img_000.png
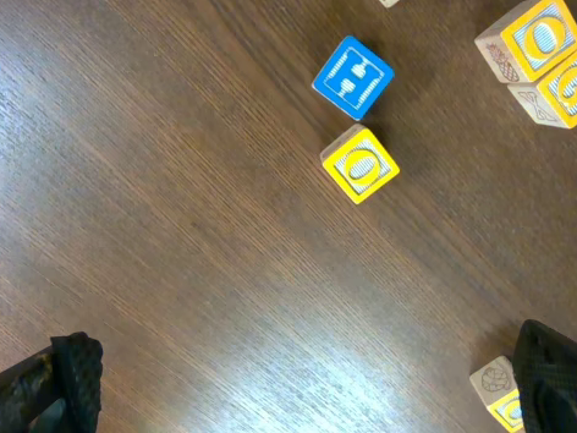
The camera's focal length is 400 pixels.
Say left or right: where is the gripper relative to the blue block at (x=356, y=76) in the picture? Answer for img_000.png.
Left
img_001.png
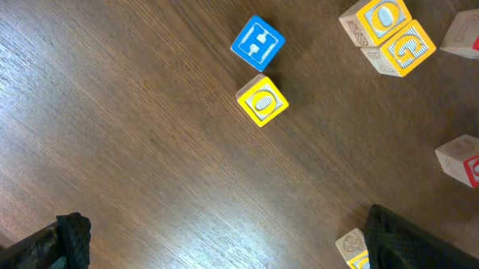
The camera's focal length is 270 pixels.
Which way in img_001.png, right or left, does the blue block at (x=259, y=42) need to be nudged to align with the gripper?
Left
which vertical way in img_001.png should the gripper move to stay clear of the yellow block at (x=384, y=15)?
Down
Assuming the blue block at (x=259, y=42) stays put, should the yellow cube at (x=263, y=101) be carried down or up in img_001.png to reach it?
Up
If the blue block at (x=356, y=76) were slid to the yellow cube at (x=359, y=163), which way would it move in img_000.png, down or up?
Down
